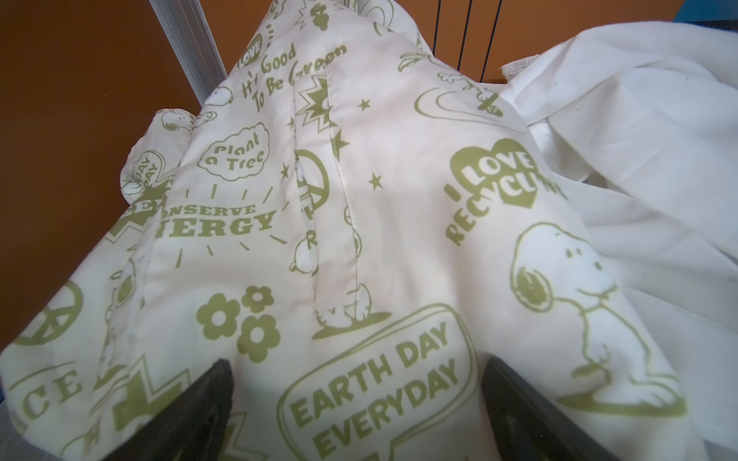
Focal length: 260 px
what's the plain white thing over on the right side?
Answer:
it's a bunched-up piece of white fabric.
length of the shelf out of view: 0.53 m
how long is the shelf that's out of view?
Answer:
the shelf is 0.53 m long.
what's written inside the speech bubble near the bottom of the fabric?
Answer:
earth day everyday
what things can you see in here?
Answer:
printed cloth, plain white cloth, brown panels, dark gripper tips
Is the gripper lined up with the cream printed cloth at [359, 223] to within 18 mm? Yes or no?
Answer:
no
